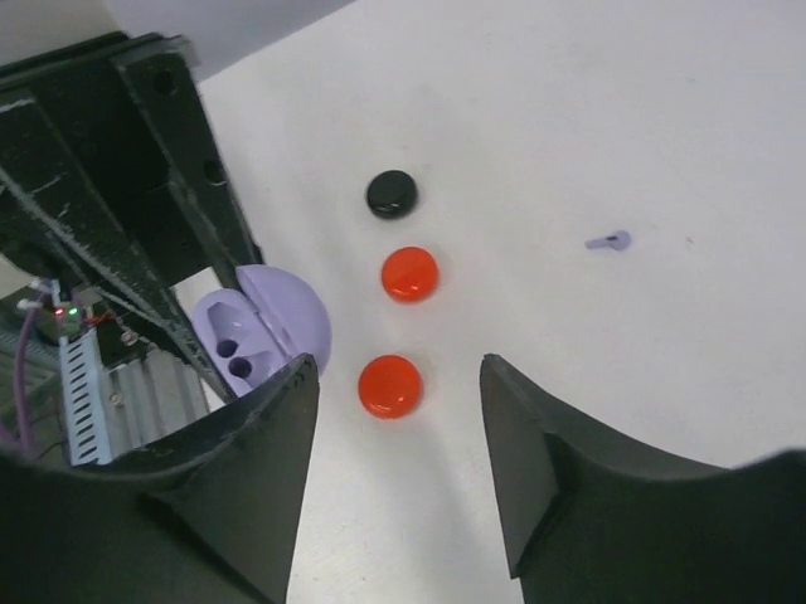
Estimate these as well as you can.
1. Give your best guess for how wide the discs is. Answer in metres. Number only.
0.048
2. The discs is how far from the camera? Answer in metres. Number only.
0.406
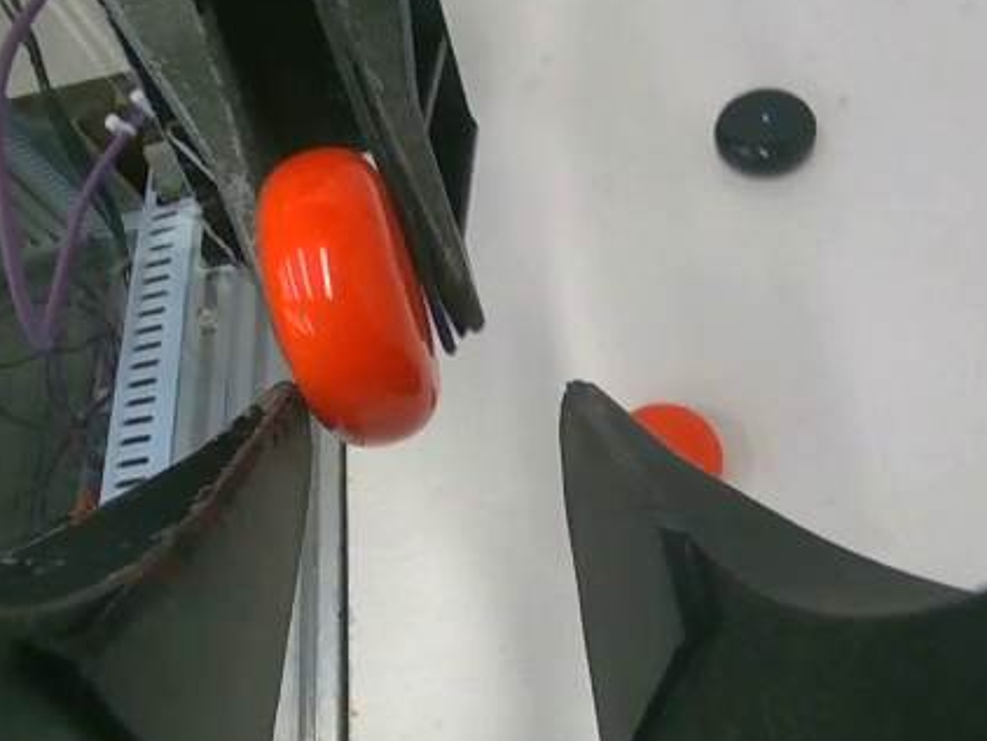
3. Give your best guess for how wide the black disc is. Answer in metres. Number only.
0.048
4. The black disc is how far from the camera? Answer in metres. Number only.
0.451
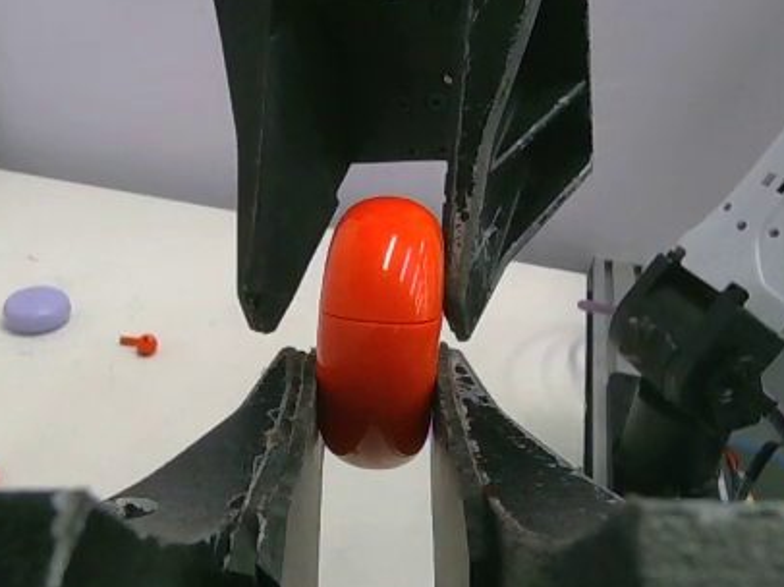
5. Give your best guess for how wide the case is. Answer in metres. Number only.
0.020
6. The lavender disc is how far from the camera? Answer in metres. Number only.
0.588
